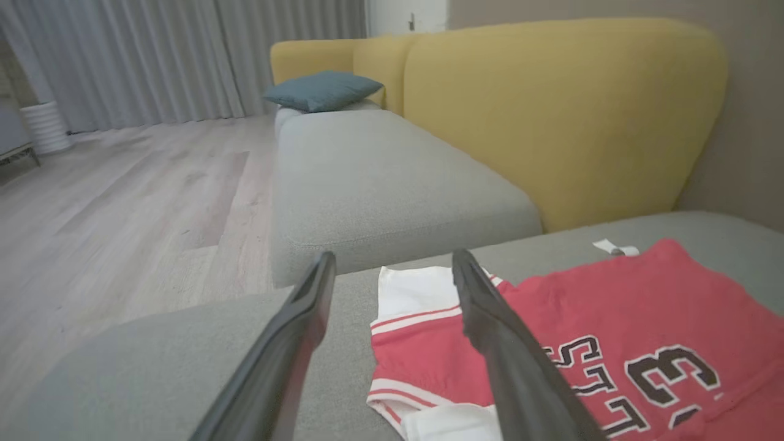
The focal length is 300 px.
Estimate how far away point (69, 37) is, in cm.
245.6
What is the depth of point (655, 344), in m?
0.264
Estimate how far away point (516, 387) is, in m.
0.062
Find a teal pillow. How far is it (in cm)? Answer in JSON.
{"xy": [322, 92], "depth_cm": 144.5}
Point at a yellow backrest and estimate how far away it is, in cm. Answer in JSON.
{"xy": [576, 101], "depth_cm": 56.5}
